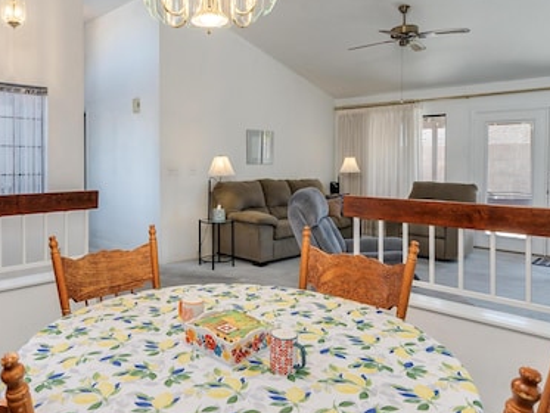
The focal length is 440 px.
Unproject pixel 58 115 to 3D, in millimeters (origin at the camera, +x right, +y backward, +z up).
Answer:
(-2110, -3973, 884)

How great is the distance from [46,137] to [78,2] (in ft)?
4.55

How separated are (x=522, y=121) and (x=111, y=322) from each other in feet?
22.1

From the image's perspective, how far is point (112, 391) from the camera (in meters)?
0.98

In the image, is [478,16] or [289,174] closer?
[478,16]

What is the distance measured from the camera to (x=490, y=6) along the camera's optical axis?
4.90 meters

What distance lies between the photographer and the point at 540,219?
2.16 meters

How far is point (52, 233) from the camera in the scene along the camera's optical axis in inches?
158

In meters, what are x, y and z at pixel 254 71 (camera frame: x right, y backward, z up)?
(-0.33, -6.59, 2.05)

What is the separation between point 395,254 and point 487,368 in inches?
74.8

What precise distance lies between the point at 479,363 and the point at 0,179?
12.7ft

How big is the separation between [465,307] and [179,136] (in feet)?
13.2

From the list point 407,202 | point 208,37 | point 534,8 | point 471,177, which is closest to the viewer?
point 407,202

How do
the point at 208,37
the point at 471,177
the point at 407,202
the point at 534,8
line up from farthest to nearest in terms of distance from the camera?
the point at 471,177, the point at 208,37, the point at 534,8, the point at 407,202

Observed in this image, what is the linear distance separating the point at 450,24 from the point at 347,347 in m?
5.00

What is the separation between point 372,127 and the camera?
25.3ft

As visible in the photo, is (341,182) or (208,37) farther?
(341,182)

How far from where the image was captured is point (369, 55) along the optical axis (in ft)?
20.5

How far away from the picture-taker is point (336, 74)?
7068 millimetres

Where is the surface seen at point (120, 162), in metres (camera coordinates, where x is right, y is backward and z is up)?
(-2.14, -5.81, 0.60)

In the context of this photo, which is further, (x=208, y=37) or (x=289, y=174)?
(x=289, y=174)

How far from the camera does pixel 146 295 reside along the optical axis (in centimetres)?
168

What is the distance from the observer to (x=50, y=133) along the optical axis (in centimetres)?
394
